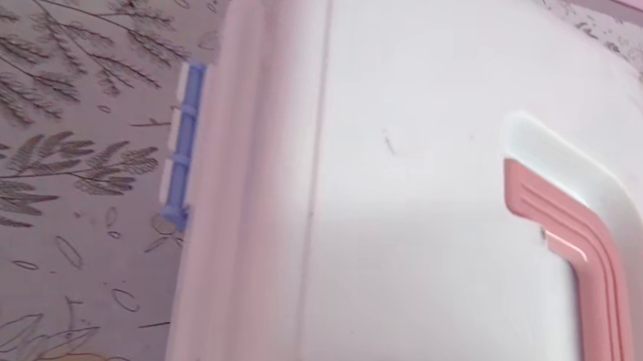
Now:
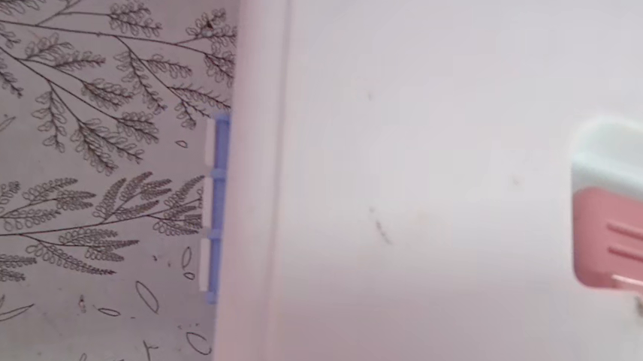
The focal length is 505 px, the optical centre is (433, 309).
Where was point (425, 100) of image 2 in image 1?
[416, 53]
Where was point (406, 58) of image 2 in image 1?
[403, 23]
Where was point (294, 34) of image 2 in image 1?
out of view
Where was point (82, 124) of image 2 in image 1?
out of view
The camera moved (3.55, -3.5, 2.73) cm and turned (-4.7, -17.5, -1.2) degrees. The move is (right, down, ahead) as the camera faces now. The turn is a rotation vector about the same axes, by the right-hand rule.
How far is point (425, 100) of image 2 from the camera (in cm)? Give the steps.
Same point in image 1: (416, 53)
Lens distortion: small, but non-square pixels can throw off triangulation
Depth by eye ≈ 8.8 cm
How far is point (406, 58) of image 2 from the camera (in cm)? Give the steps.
Same point in image 1: (403, 23)
Lens distortion: small, but non-square pixels can throw off triangulation
Depth by eye ≈ 8.8 cm
